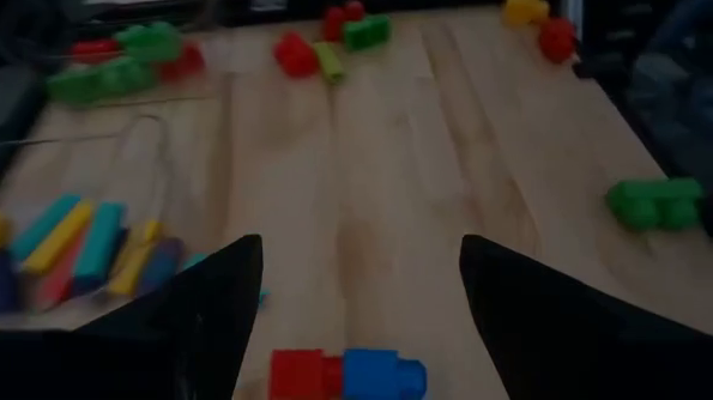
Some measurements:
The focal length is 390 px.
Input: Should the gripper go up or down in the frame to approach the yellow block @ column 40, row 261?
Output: Down
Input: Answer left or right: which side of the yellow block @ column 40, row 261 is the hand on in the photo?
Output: Right
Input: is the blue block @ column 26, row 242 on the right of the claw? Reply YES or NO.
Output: NO
